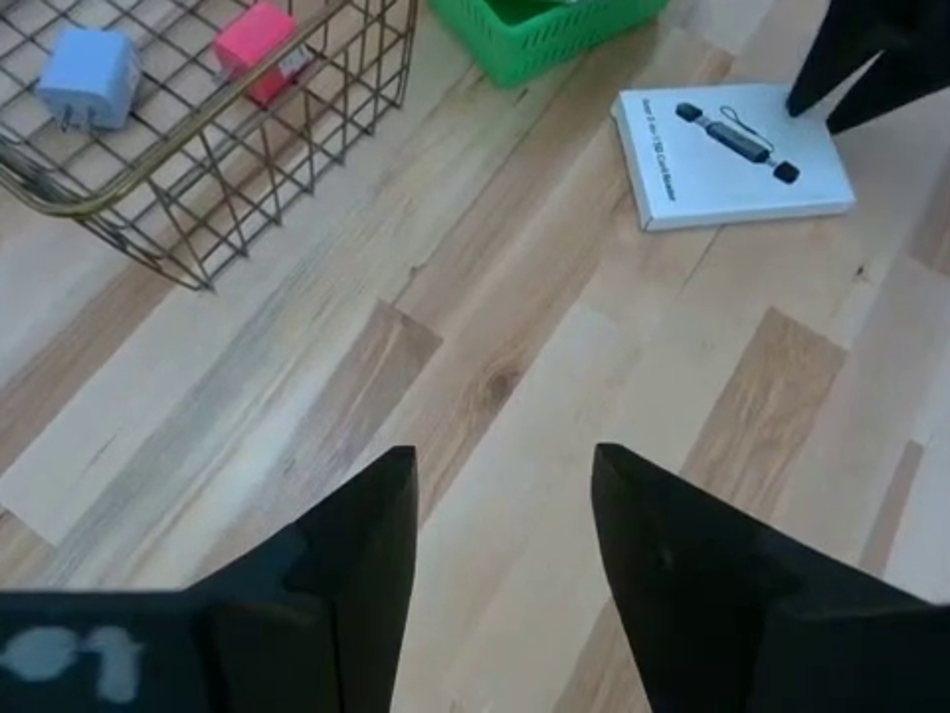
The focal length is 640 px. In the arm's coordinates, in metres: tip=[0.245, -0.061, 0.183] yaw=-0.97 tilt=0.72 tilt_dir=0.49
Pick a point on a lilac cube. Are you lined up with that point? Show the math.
Lilac cube: pixel (84, 76)
Spot straight below the gripper: (438, 556)
Offset right in the image ≈ -0.190 m
Offset up in the image ≈ 0.241 m
Image right, in the arm's axes = (cos(yaw), sin(yaw)) = (cos(-0.97), sin(-0.97)) = (0.565, -0.825)
Image up, in the arm's axes = (-sin(yaw), cos(yaw)) = (0.825, 0.565)
Move = offset right · image right + offset up · image up = -0.190 · (0.565, -0.825) + 0.241 · (0.825, 0.565) = (0.091, 0.293) m
Goal = tip + move = (0.245, -0.061) + (0.091, 0.293) = (0.336, 0.232) m
Length of the move = √(0.091² + 0.293²) = 0.307 m
Lined up (within 0.02 m)? 0.307 ≥ 0.02, so no
